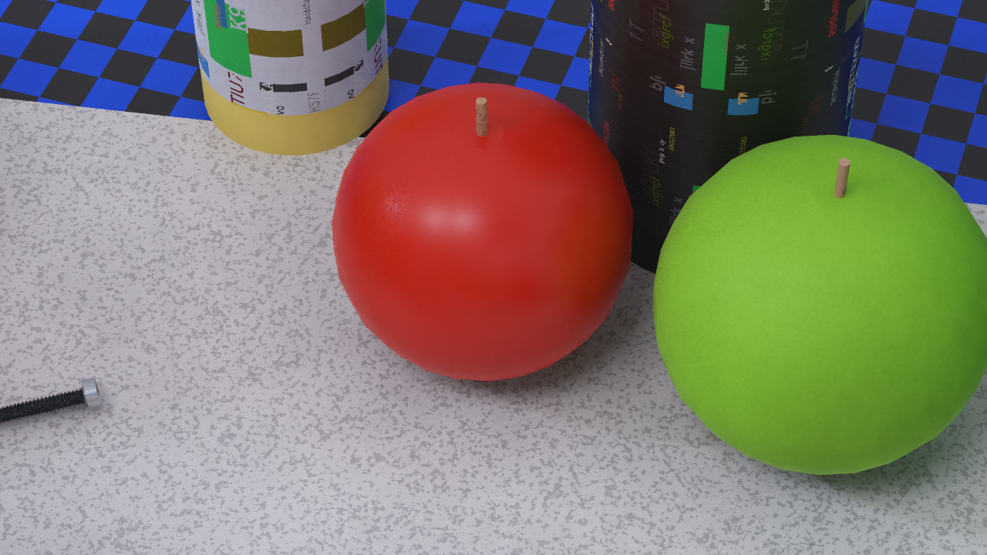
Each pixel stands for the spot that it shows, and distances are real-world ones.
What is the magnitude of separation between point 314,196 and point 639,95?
0.104 metres

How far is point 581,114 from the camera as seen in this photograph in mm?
677

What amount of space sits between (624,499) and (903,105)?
0.512 ft

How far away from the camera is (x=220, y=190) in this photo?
0.657 meters

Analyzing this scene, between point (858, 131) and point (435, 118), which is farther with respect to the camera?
point (858, 131)

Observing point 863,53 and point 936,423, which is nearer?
point 936,423

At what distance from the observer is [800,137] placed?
1.887 ft

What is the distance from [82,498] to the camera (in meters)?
0.590

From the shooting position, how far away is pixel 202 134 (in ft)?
2.202

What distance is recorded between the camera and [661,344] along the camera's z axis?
576 mm

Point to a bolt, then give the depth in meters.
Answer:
(55,402), 0.603 meters

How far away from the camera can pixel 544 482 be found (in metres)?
0.592

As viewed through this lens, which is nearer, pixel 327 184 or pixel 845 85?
pixel 845 85

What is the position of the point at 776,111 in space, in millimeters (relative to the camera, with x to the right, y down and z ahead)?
(67, -39, 590)

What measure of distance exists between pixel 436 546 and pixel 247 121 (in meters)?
0.141

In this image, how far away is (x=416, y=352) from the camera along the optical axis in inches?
23.07

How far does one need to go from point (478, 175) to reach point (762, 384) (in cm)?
8.1

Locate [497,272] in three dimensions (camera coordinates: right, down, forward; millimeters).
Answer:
(1, -1, 567)
